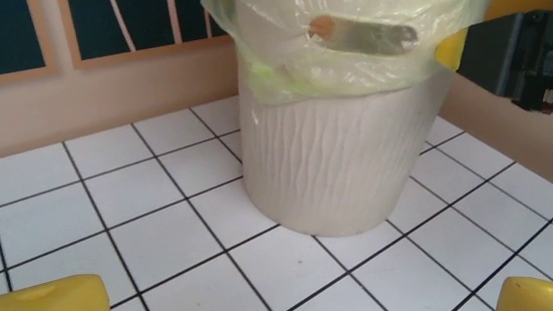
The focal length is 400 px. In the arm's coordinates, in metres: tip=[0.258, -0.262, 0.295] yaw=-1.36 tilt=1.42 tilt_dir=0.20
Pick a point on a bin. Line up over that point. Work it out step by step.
Bin: pixel (349, 148)
Spot straight below the gripper: below the image
Error right in the image ~ 0.061 m
Error up in the image ~ 0.252 m
Image right, in the arm's axes = (cos(yaw), sin(yaw)) = (cos(-1.36), sin(-1.36)) = (0.209, -0.978)
Image up, in the arm's axes = (-sin(yaw), cos(yaw)) = (0.978, 0.209)
Move = error right * image right + error up * image up = 0.061 * (0.209, -0.978) + 0.252 * (0.978, 0.209) = (0.259, -0.007) m
Goal = tip + move = (0.258, -0.262) + (0.259, -0.007) = (0.517, -0.269) m
Length of the move = sqrt(0.259**2 + (-0.007)**2) = 0.259 m
Lined up before the move (within 0.02 m)? 0.259 >= 0.02, so no
